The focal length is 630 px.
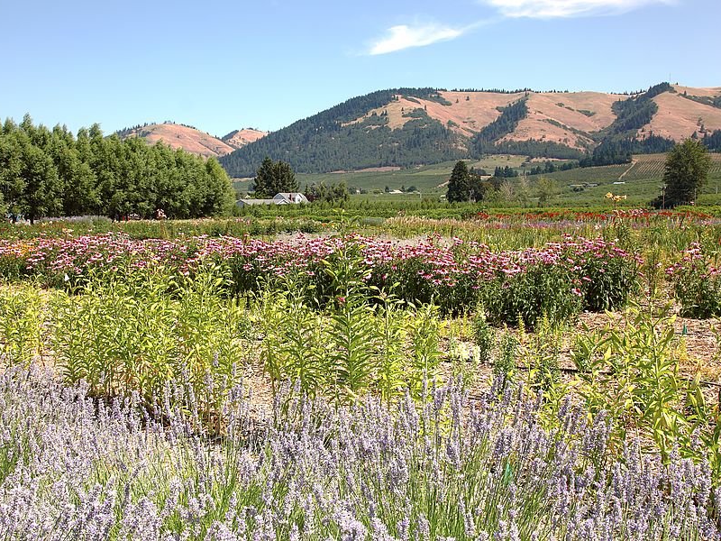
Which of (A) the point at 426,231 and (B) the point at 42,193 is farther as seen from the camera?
(B) the point at 42,193

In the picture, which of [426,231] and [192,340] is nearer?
[192,340]

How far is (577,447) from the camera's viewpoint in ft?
10.6

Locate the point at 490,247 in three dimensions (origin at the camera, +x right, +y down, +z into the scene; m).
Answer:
(2.32, -0.41, 11.29)

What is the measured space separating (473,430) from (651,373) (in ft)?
5.33

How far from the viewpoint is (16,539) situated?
7.07 ft

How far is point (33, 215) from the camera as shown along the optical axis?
115 feet

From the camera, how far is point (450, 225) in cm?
2301

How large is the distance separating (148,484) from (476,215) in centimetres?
2983

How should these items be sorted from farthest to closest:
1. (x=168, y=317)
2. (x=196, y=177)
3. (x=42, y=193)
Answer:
(x=196, y=177), (x=42, y=193), (x=168, y=317)

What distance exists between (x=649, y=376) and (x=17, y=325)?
5418 mm

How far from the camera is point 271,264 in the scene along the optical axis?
9.36 meters

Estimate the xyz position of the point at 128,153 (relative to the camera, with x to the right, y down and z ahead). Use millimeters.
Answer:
(-14799, -7444, 40587)

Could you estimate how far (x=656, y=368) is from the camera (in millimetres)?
3810

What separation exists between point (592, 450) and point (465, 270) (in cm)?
546

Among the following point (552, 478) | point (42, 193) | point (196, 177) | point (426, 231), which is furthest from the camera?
point (196, 177)

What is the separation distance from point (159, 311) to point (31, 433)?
2342 millimetres

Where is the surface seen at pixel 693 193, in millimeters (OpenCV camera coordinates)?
(29331, -6786, 55645)

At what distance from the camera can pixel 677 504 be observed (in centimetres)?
230

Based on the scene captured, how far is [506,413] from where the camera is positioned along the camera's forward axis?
329 cm

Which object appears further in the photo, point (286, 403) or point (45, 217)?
point (45, 217)

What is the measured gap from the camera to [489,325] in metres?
7.74

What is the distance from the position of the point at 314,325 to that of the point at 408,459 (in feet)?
8.05
